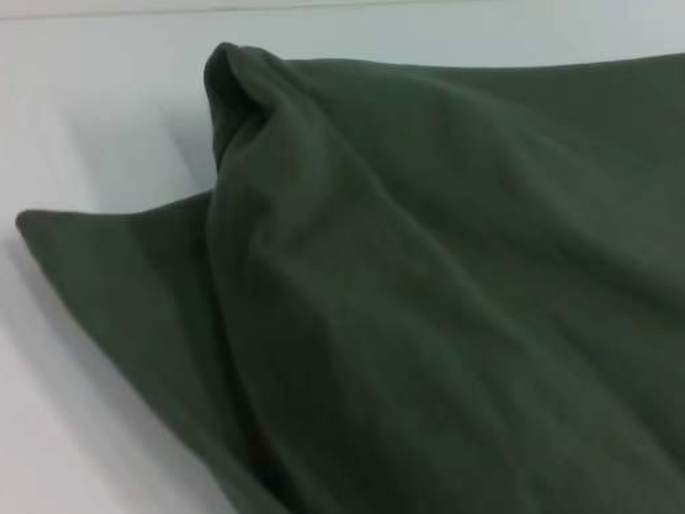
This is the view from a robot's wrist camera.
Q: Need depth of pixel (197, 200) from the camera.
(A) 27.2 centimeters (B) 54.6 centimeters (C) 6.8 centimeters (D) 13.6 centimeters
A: (A) 27.2 centimeters
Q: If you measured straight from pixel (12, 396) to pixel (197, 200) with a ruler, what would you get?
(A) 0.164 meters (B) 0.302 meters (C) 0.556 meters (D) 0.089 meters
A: (D) 0.089 meters
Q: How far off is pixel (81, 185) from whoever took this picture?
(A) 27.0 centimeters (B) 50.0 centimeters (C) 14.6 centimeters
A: (A) 27.0 centimeters
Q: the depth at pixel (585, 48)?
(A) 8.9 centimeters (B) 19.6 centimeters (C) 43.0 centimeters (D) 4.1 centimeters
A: (C) 43.0 centimeters
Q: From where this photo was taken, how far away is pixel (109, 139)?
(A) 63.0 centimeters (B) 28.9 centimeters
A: (B) 28.9 centimeters
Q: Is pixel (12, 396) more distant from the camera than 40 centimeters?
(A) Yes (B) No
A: (B) No
